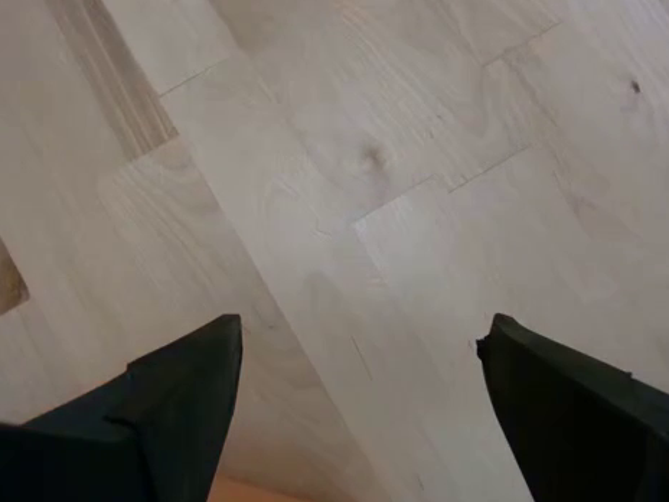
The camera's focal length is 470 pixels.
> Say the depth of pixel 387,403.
210 millimeters
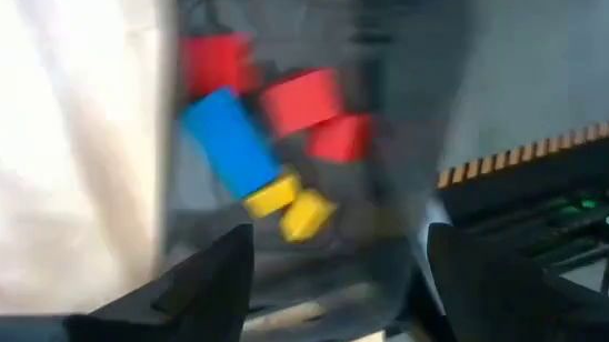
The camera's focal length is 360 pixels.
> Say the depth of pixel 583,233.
347 millimeters
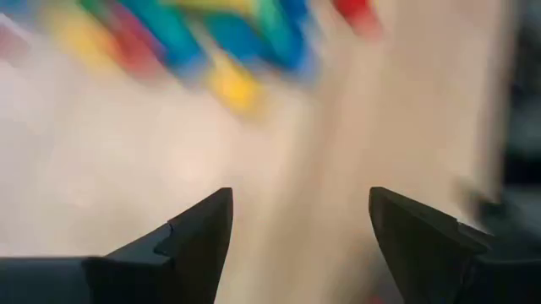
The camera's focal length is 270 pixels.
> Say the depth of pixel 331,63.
277 millimeters
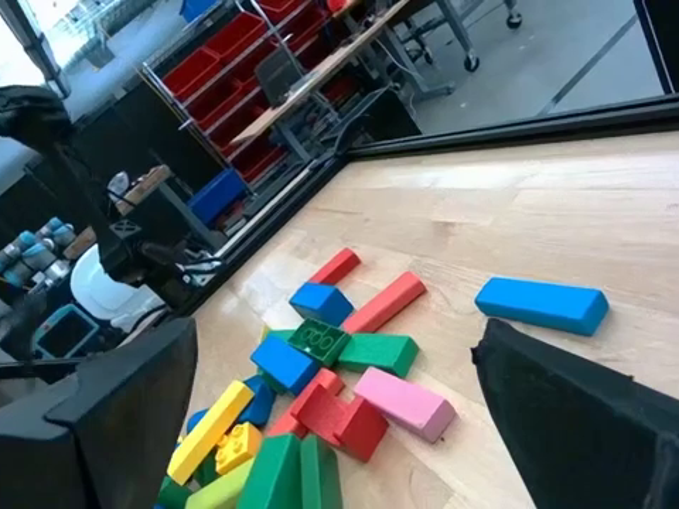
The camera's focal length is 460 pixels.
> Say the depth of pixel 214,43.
4190 millimeters
